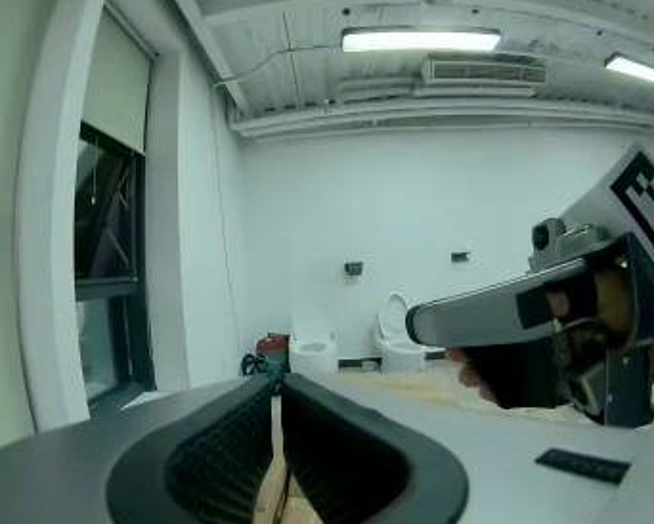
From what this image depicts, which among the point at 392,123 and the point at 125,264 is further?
the point at 392,123

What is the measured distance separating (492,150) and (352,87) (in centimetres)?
171.7

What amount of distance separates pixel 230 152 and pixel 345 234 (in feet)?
4.467

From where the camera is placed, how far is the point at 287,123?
2.491 meters

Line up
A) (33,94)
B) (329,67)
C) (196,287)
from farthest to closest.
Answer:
(329,67)
(196,287)
(33,94)

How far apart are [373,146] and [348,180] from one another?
0.465m

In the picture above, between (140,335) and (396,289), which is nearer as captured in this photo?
(140,335)

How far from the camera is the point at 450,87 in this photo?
7.748ft

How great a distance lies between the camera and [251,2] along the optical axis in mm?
1260

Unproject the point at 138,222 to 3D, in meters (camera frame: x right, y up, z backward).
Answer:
(-1.021, 0.205, -1.352)

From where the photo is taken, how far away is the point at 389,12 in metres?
1.656

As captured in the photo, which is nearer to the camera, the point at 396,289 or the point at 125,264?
the point at 125,264

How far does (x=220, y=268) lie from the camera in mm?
2003

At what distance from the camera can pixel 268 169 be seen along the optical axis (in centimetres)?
284.6

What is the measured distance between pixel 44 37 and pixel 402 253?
3.033 m

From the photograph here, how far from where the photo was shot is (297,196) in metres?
2.864

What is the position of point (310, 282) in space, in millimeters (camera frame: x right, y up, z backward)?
(-157, -201, -2874)

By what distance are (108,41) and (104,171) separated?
0.697 metres

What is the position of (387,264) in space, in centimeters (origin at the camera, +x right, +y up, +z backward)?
(60.1, -3.1, -291.5)

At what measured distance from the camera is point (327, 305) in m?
2.881

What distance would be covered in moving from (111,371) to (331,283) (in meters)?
2.043

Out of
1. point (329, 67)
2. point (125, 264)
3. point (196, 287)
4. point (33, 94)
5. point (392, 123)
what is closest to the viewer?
point (33, 94)

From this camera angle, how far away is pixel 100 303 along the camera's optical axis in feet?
4.256
